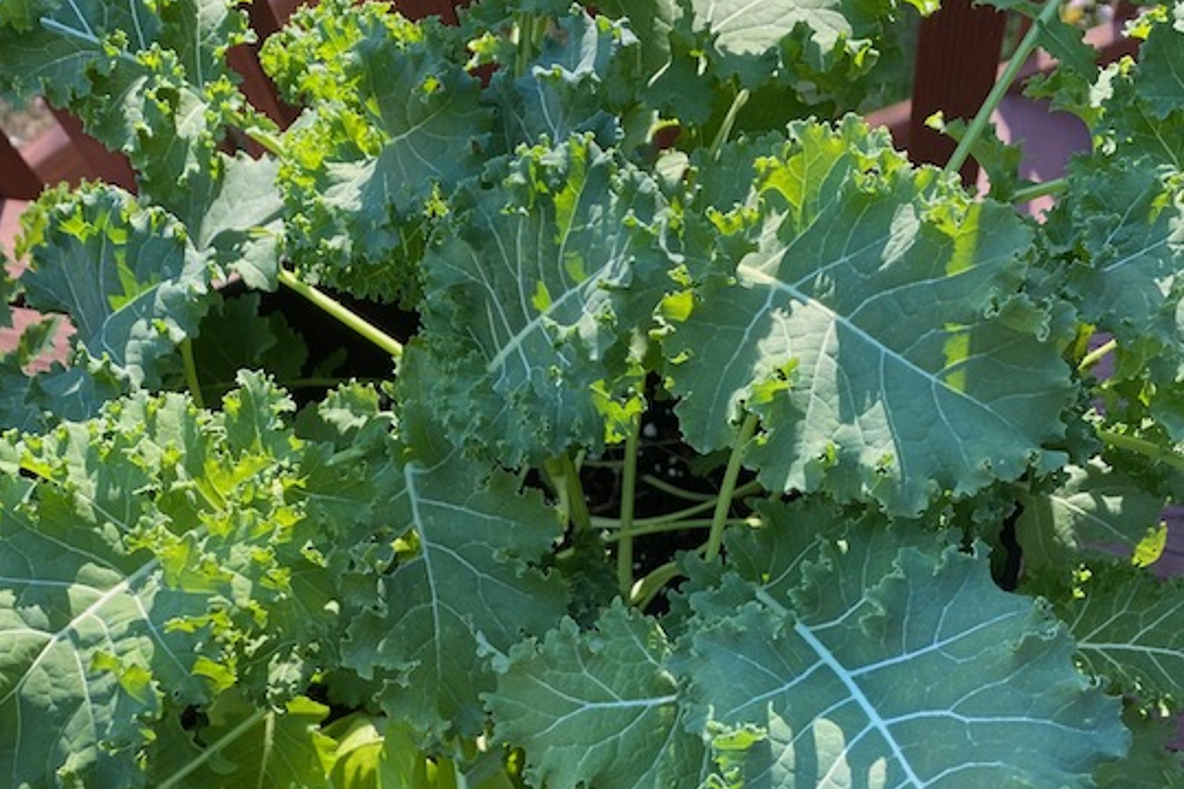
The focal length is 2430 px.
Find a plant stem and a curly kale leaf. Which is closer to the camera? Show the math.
Plant stem: pixel (629, 510), depth ≈ 108.3 cm
Curly kale leaf: pixel (903, 752), depth ≈ 89.5 cm
Depths: 89.5 < 108.3
Closer: curly kale leaf
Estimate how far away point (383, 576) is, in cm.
100.6
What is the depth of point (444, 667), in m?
0.988
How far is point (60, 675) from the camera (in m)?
0.929
